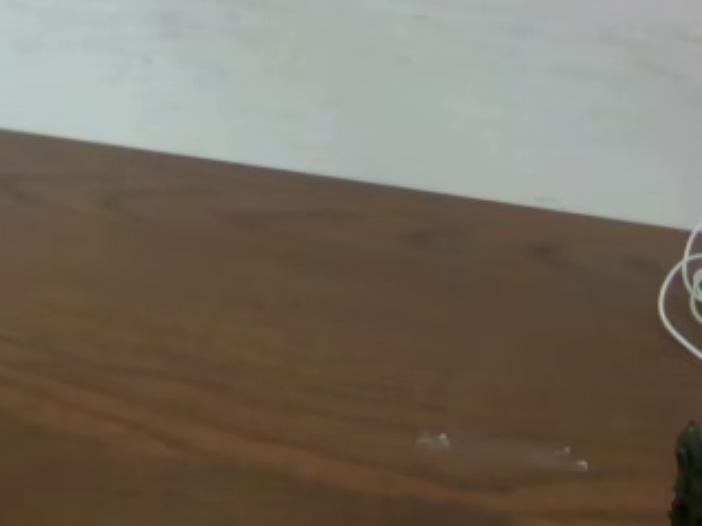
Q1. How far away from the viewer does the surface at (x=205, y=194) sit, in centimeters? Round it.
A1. Estimated at 57 cm.

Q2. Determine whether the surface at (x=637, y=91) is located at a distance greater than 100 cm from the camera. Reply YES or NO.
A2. NO

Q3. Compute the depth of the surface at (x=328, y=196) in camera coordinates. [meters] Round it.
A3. About 0.59 m from the camera.

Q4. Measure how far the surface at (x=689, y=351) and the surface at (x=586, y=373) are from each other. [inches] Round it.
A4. It's about 3 in.

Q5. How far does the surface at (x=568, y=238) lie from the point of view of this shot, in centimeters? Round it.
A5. Its depth is about 57 cm.

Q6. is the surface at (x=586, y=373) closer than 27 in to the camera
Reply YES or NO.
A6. YES

